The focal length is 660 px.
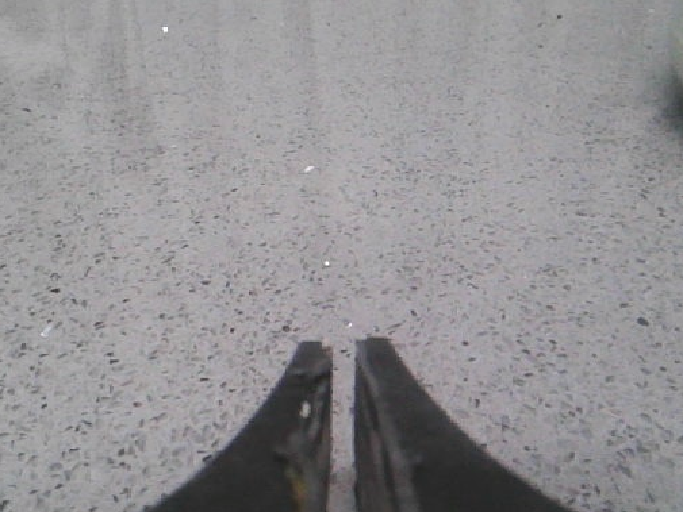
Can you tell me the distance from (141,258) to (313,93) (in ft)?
0.497

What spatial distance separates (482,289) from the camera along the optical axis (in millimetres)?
210

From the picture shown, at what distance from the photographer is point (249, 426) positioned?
0.269 ft

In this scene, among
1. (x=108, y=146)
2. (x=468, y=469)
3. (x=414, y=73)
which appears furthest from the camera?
(x=414, y=73)

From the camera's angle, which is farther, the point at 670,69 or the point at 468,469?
the point at 670,69

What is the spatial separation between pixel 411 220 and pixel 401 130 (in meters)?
0.077

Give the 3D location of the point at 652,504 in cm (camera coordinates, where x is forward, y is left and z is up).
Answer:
(15.1, -6.9, -5.5)

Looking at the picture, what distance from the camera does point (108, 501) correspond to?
151 millimetres

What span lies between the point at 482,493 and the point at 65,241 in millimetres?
199

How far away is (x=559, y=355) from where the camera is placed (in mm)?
187

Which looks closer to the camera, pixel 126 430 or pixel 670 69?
pixel 126 430

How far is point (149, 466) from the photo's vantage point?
158 millimetres

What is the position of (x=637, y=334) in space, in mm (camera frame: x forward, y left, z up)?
(194, -85, -22)

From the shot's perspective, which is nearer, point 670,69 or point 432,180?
point 432,180

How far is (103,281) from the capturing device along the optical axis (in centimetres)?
21.3

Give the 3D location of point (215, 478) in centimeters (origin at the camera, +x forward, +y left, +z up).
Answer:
(7.0, 1.3, -2.3)

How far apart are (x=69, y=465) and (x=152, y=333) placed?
4.5 cm

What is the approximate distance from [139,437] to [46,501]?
0.078ft

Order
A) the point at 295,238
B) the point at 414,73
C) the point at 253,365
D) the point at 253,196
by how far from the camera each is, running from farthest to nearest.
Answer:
the point at 414,73 → the point at 253,196 → the point at 295,238 → the point at 253,365

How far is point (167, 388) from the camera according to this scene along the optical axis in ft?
0.582

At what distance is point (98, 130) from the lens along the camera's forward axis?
11.94 inches

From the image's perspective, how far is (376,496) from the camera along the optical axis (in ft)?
0.277

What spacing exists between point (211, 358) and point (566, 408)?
95 mm
